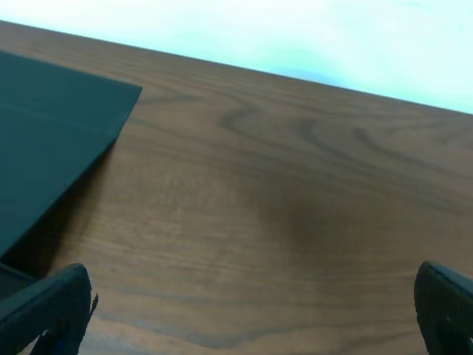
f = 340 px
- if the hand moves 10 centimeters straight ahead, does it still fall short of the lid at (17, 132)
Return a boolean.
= true
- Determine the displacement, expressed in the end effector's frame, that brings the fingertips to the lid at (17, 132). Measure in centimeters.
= left 25.4, down 4.6, forward 27.3
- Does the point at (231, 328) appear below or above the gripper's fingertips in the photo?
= below
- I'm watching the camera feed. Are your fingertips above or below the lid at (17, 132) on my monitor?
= below
